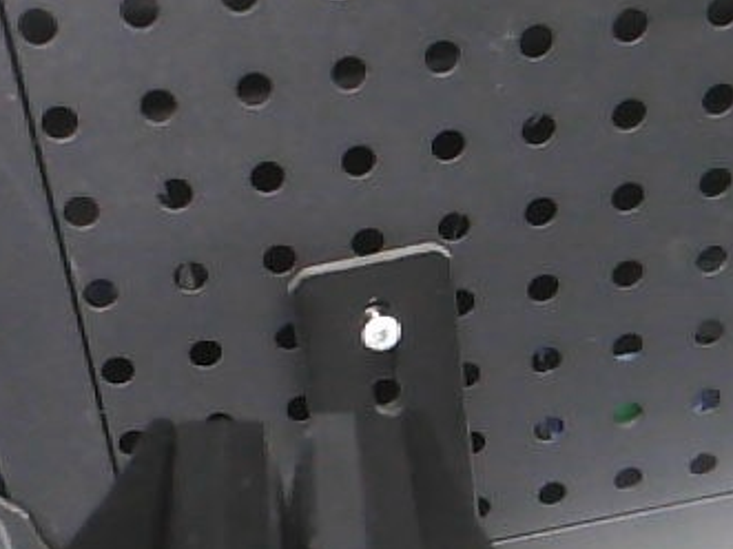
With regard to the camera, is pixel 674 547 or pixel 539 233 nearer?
pixel 539 233

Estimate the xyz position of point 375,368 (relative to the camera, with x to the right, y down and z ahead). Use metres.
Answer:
(0.002, 0.017, 0.201)

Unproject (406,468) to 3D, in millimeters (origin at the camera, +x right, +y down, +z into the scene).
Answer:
(3, 17, 98)

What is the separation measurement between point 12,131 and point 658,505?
0.490 ft

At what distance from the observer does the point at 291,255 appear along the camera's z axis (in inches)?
7.63

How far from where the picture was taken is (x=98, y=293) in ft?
0.619

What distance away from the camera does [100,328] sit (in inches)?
7.44

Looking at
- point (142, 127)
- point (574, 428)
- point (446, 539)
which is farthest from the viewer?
point (574, 428)

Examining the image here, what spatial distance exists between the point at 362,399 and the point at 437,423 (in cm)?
1.6

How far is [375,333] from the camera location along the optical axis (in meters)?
0.197

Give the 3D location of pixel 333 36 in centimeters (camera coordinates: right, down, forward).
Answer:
(-0.5, -3.8, 17.4)

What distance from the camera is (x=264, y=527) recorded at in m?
0.090

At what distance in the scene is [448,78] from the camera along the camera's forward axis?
0.593ft

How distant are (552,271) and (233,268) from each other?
0.191 ft

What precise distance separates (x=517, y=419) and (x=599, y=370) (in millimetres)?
18

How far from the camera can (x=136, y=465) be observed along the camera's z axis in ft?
0.323

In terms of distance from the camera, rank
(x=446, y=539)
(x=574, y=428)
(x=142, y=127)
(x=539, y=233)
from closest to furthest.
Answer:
(x=446, y=539)
(x=142, y=127)
(x=539, y=233)
(x=574, y=428)

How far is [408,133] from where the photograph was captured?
18.4cm

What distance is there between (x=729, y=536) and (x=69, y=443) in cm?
13.9

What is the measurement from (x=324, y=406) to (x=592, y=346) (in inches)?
2.05

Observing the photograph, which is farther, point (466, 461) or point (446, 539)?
point (466, 461)

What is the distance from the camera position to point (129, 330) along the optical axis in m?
0.190

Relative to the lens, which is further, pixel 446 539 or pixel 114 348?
pixel 114 348
